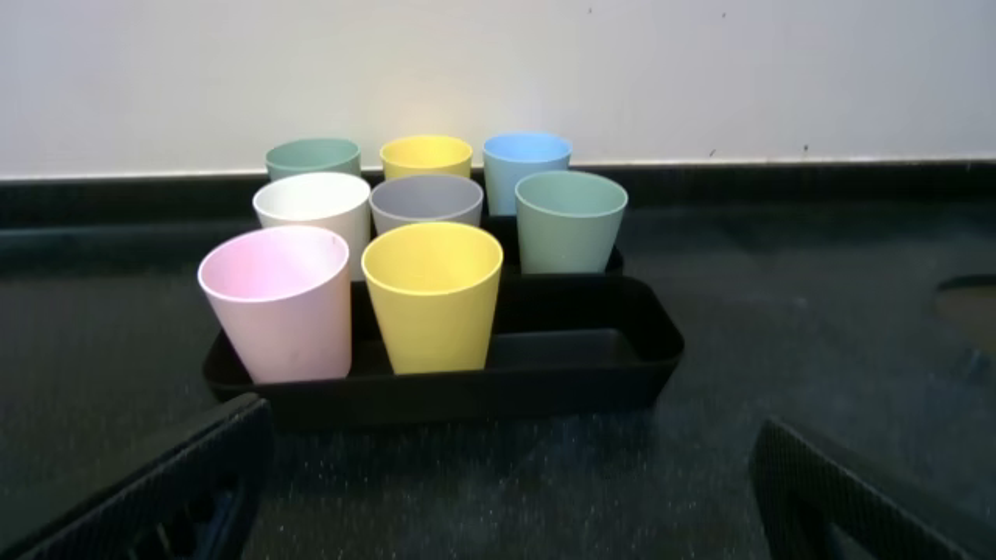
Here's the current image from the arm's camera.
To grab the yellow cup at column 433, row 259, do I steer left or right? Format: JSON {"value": "left"}
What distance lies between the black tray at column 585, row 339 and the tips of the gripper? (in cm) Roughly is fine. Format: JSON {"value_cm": 26}
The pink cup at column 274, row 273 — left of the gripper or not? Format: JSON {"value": true}
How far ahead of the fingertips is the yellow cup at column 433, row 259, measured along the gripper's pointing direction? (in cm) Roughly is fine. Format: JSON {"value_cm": 20}
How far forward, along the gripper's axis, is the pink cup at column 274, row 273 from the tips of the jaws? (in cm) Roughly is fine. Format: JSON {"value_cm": 18}
